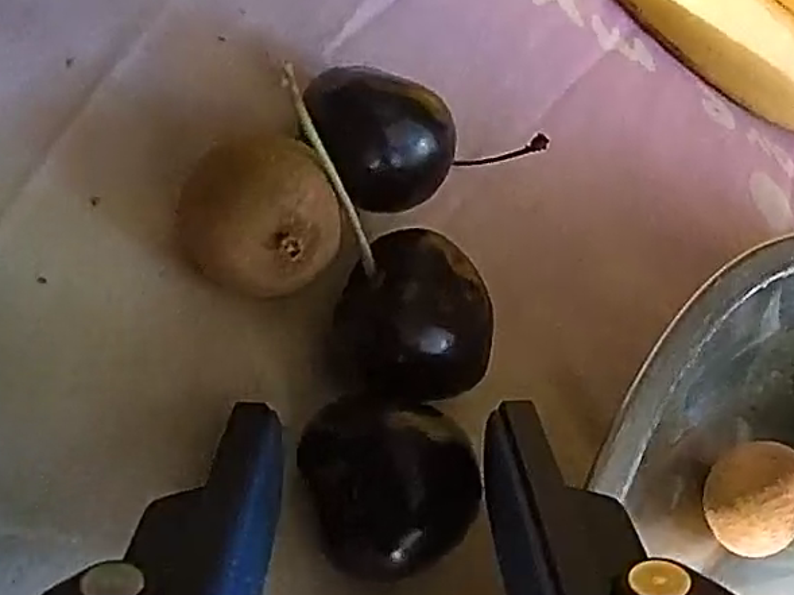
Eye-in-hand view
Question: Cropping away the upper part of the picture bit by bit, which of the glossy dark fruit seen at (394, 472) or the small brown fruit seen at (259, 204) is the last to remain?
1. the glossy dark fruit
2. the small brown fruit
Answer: 1

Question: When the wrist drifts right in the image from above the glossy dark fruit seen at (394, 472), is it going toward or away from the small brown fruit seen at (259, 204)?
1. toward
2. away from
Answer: 2

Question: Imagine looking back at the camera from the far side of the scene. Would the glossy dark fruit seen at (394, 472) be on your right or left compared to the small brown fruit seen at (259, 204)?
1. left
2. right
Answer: 1

